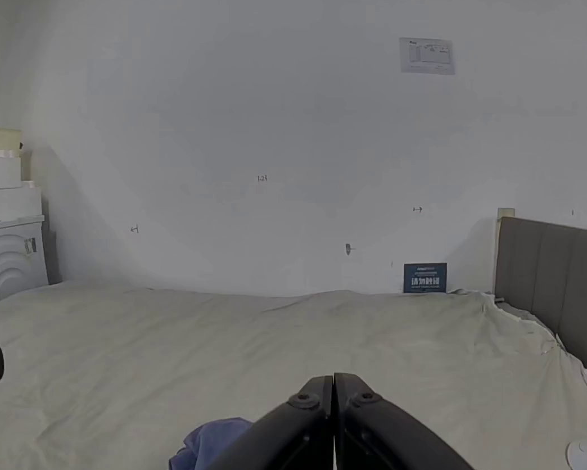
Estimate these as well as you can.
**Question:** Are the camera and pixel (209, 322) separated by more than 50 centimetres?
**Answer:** yes

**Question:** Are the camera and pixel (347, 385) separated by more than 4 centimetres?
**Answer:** yes

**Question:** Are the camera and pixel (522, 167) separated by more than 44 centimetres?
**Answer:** yes

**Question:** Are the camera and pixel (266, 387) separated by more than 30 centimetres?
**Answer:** yes

